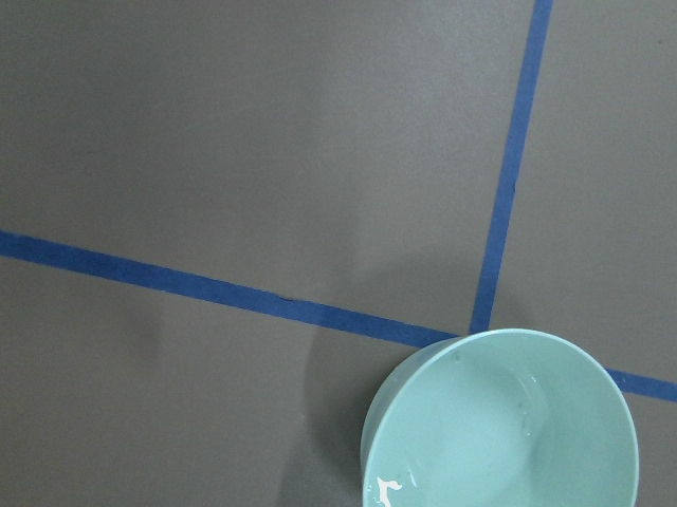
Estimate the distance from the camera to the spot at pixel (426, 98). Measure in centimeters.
23.3
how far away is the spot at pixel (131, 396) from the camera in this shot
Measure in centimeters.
20.5
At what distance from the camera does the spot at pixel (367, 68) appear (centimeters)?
22.7
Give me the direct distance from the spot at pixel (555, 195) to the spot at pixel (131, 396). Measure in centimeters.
21.9
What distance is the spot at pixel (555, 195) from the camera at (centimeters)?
24.6
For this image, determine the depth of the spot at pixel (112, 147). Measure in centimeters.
20.5
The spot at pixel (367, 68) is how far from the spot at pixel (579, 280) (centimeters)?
14.8
